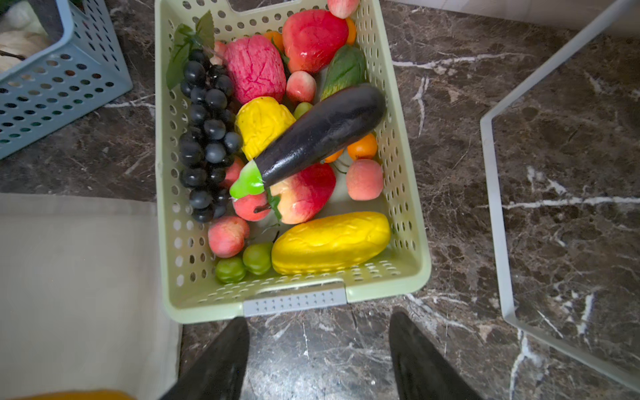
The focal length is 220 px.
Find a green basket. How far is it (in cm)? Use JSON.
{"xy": [294, 301], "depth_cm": 16.8}
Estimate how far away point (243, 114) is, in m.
0.22
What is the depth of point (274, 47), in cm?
23.4
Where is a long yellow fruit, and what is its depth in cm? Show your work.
Pixel: (331, 242)
Edge pixels: (271, 254), (391, 234)
Size in the image = sqrt((391 - 271)**2 + (254 - 234)**2) = 122 px
True size ~ 11.7 cm
Distance = focal length * true size / size in the image = 220 * 11.7 / 122 = 21.1 cm
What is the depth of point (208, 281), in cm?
22.3
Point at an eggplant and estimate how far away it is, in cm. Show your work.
Pixel: (322, 135)
Edge pixels: (239, 174), (383, 96)
Size in the image = sqrt((383 - 239)**2 + (174 - 96)**2) = 164 px
True size ~ 13.9 cm
Distance = focal length * true size / size in the image = 220 * 13.9 / 164 = 18.6 cm
